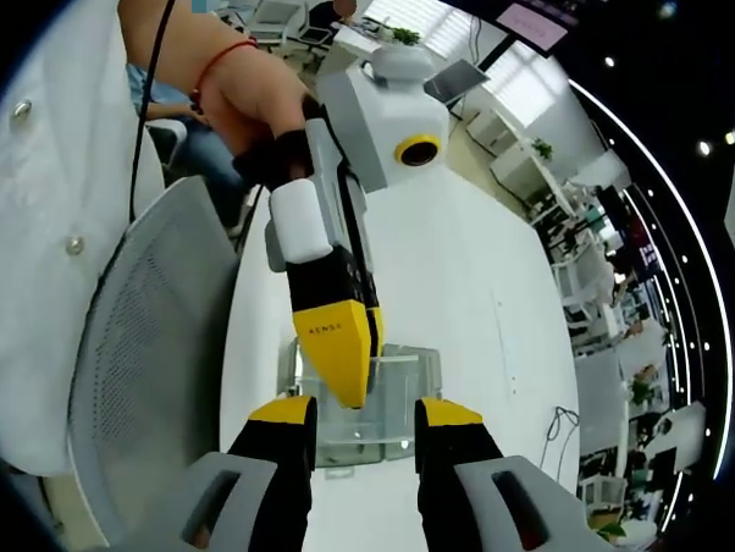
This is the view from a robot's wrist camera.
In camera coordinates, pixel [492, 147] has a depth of 397 centimetres.
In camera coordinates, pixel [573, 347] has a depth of 174 centimetres.
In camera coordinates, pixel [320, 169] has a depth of 10 centimetres.
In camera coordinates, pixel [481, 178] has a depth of 307 centimetres.
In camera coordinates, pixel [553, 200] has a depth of 320 centimetres.
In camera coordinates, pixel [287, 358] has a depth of 31 centimetres.
